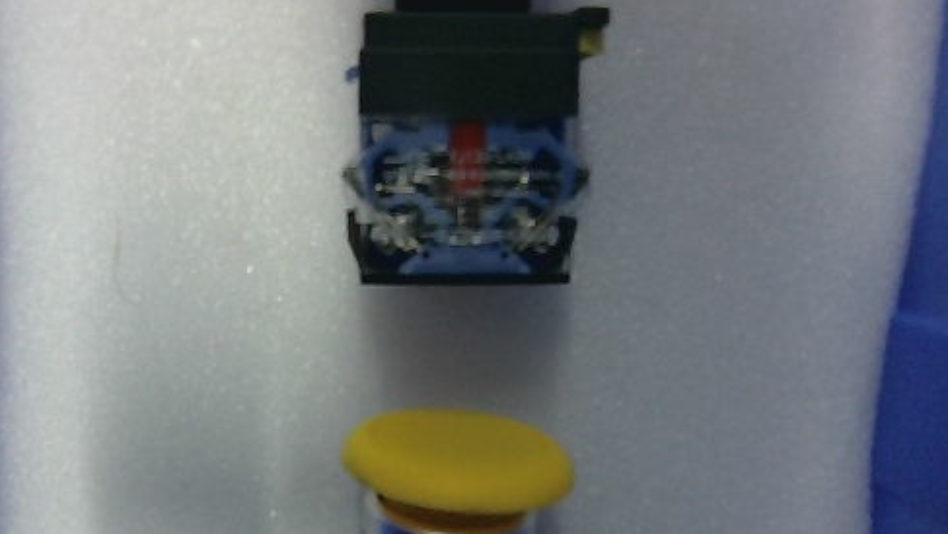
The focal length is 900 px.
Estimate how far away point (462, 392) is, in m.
0.170
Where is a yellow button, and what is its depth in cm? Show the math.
Pixel: (435, 458)
Edges: (343, 449), (573, 474)
Apparent size = √((573 − 343)² + (474 − 449)²) = 231 px
Actual size ≈ 3.9 cm
Depth = focal length × actual size / apparent size = 900 × 3.9 / 231 = 15.2 cm
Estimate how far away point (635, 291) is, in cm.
16.7
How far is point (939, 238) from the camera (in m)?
0.157
